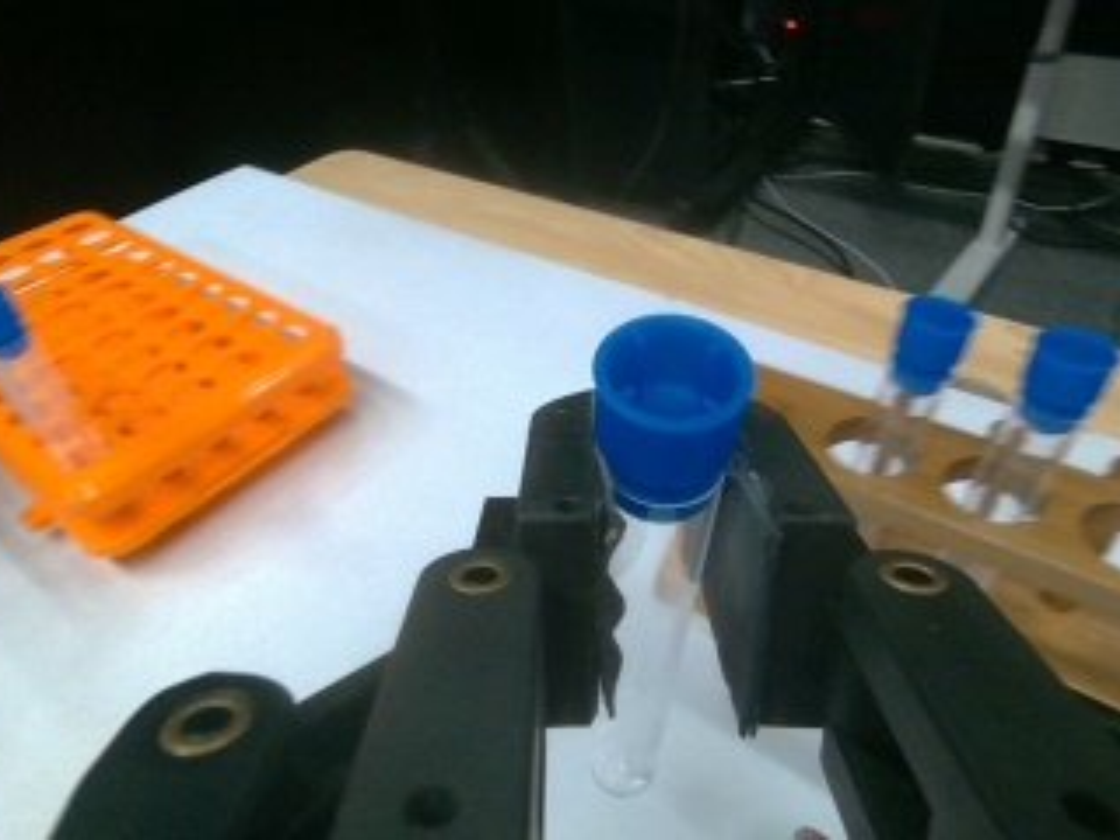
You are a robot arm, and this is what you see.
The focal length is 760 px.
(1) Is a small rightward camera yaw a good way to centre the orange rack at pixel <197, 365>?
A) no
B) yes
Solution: A
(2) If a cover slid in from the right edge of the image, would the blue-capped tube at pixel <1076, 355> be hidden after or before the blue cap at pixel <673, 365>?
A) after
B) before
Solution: B
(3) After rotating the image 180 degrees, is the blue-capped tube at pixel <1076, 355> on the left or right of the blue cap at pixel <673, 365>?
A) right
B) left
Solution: B
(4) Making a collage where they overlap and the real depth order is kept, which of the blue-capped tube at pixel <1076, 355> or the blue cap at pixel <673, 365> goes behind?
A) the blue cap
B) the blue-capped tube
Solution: B
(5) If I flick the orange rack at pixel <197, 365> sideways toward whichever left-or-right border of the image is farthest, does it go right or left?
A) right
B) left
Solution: A
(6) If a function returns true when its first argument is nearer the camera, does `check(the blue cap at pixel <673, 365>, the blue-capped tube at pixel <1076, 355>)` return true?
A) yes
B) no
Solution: A
